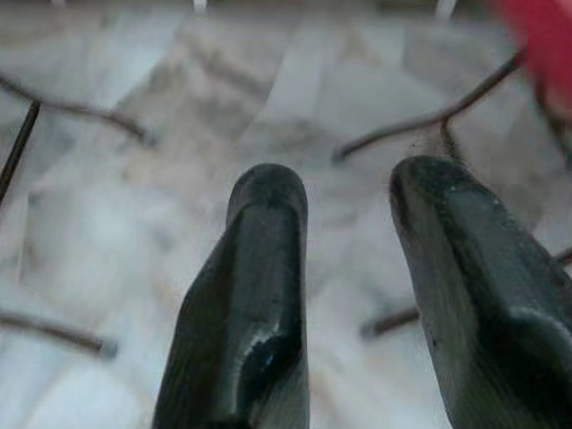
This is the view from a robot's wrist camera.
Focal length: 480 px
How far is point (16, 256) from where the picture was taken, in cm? Approximately 85.3cm.
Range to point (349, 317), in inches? 32.7in.
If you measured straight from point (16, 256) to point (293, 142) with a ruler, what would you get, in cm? They're about 58.4cm apart.
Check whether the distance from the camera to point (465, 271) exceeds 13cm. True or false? false
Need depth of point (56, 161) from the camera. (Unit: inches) Roughly 38.3in.
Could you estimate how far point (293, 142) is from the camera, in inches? About 41.6in from the camera.
